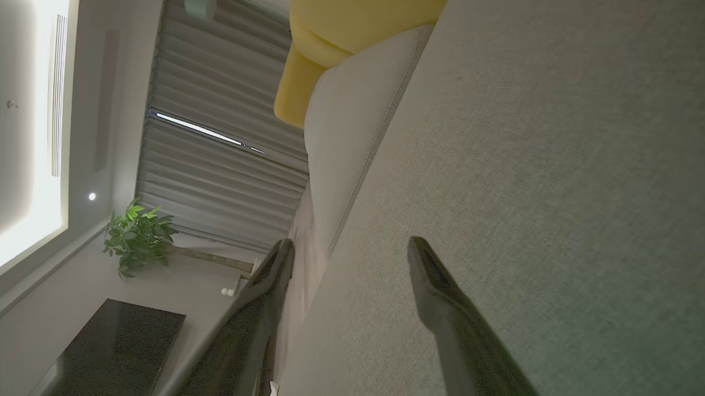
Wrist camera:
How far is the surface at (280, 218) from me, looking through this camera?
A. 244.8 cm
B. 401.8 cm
B. 401.8 cm
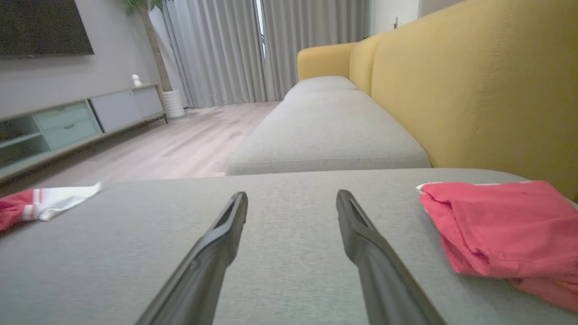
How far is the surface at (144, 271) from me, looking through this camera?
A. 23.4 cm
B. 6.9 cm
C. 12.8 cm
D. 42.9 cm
A. 23.4 cm
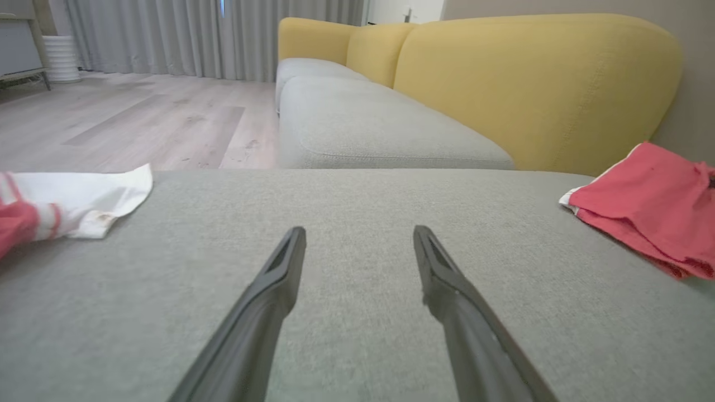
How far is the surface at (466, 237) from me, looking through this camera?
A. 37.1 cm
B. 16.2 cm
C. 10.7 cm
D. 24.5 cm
D. 24.5 cm
